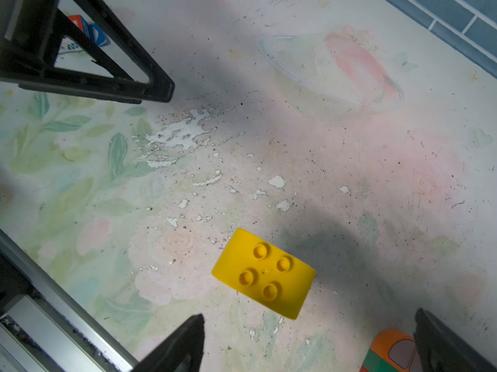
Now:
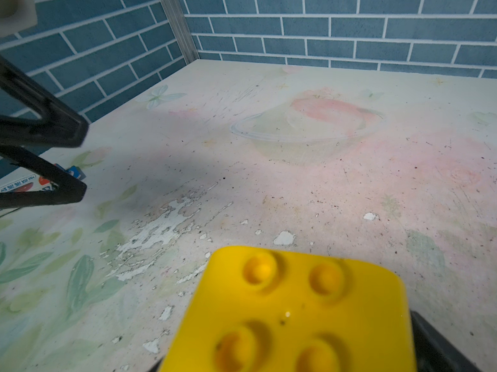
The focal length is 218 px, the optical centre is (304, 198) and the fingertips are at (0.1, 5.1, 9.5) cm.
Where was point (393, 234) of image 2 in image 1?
[354, 209]
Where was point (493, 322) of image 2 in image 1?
[382, 283]
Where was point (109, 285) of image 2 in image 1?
[141, 167]
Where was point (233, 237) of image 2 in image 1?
[239, 165]
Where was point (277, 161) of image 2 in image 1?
[292, 105]
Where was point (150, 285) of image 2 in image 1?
[172, 179]
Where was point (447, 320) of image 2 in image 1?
[357, 273]
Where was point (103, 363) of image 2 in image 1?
[140, 220]
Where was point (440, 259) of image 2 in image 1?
[375, 238]
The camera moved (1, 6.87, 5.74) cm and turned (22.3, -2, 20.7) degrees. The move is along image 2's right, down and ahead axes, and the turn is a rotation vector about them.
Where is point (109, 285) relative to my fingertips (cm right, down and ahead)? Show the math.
Match in image 1: (141, 167)
Lens distortion: small
With the camera's turn undone = (141, 167) rotated by (-22.3, 2, -20.7) degrees = (156, 314)
Parallax in x = 156 − 109 = 47 px
Pixels from centre = 156 − 304 = -148 px
Depth = (focal length × move right − pixels from centre × move ahead) / parallax = (218 × 1 − (-148) × 5.74) / 47 = (218 − (-849.52)) / 47 = 1067.52 / 47 = 22.7 cm
Right of the camera ≈ -20.4 cm
Down from the camera ≈ 8.6 cm
From the fingertips = (right, down, depth) − fingertips = (-20.4, 8.6, 22.7) − (0.1, 5.1, 9.5) = (-20.5, 3.5, 13.2) cm
Is that point where the fingertips would close? no
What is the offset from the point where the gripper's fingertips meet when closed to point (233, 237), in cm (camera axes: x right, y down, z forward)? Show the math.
Match in image 1: (239, 165)
Lens distortion: small, but non-square pixels can throw off triangulation
Depth ≈ 25.1 cm
Right of the camera ≈ -8.2 cm
Down from the camera ≈ 4.3 cm
From the fingertips = (right, down, depth) − fingertips = (-8.2, 4.3, 25.1) − (0.1, 5.1, 9.5) = (-8.3, -0.8, 15.6) cm
Is that point where the fingertips would close? no
